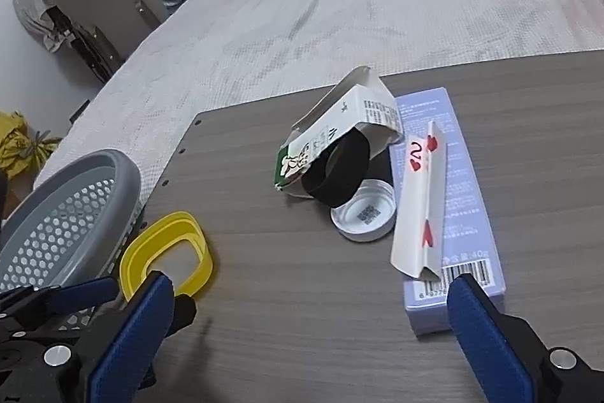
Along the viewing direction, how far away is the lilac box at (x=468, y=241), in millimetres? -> 164 millimetres
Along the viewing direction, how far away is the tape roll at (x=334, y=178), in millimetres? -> 212 millimetres
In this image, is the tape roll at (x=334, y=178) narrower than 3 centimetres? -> no
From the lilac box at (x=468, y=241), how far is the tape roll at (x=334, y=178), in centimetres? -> 8.1 centimetres
